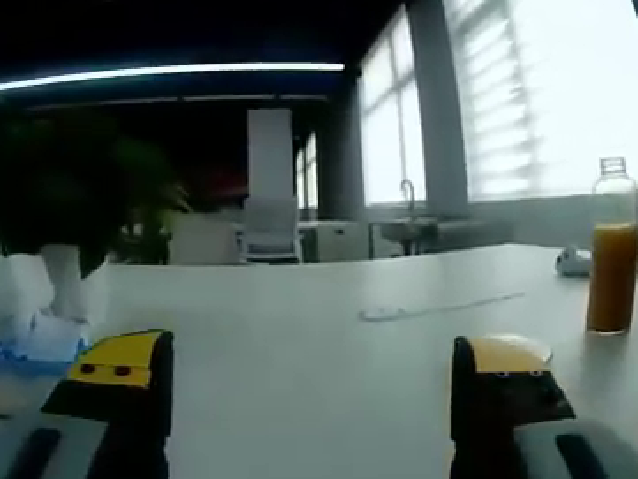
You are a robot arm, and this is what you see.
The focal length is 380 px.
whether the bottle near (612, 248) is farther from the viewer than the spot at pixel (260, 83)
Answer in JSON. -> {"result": false}
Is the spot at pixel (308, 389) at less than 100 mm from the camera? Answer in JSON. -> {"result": false}
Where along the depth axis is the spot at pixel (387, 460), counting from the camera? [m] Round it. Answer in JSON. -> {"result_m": 0.22}
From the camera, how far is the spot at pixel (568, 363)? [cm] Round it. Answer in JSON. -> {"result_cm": 30}
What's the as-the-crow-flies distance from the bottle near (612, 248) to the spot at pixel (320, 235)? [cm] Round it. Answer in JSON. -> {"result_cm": 279}
